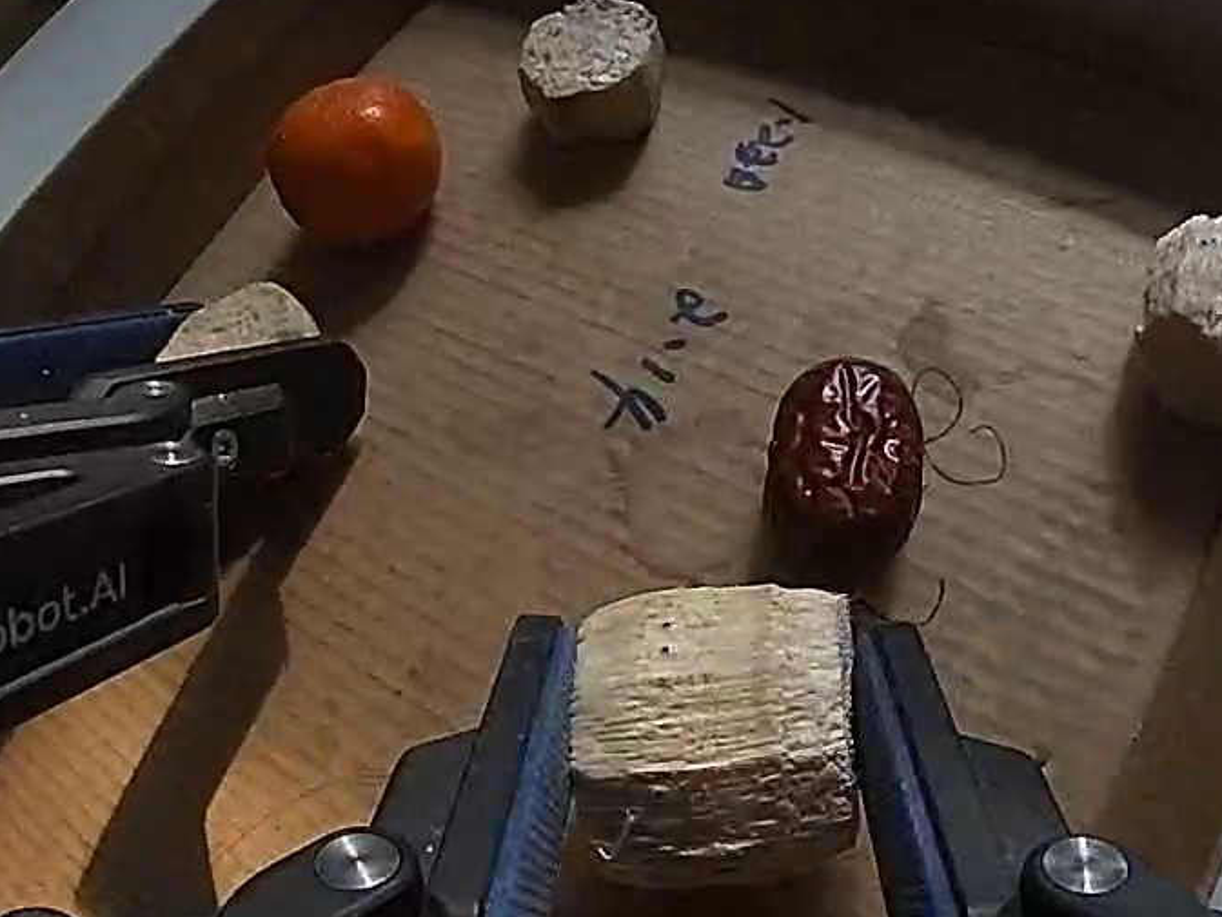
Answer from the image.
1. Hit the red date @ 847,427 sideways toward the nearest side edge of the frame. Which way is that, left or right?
right
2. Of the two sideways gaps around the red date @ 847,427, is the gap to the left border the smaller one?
no
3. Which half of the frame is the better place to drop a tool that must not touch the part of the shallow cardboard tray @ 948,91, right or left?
left
